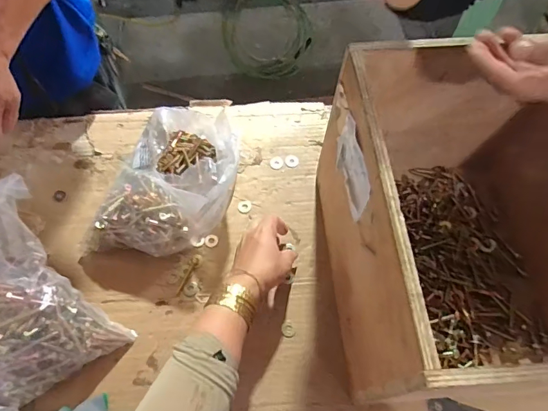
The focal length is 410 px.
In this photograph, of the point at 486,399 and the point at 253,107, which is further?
the point at 253,107

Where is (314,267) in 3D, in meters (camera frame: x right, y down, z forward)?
(0.055, 0.085, 0.564)

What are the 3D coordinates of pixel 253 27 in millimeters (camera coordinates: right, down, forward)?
(-99, -820, 1951)

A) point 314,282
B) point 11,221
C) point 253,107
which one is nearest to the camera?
point 11,221

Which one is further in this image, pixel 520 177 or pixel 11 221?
pixel 520 177

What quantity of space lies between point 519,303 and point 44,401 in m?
0.60

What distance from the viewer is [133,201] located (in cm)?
52.8

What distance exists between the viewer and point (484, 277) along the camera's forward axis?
530mm

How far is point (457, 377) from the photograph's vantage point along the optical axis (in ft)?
0.91

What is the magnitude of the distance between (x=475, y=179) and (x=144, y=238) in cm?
48.9

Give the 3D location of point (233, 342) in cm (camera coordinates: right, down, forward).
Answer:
(-4.1, 13.6, 40.2)

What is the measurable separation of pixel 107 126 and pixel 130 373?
39.2 centimetres

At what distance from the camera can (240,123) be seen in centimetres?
66.7

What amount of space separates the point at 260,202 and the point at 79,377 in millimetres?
331

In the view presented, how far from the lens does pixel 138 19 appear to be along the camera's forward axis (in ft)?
6.13

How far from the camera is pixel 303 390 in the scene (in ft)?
1.60

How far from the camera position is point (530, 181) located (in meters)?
0.54

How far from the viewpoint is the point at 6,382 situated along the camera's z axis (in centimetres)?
42.5

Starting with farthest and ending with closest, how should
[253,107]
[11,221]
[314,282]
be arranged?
[253,107] > [314,282] > [11,221]

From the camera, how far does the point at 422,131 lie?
561 millimetres

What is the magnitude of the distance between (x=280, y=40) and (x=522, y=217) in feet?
5.76

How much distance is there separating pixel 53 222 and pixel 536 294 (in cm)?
65.3

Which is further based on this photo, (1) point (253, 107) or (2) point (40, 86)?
(1) point (253, 107)
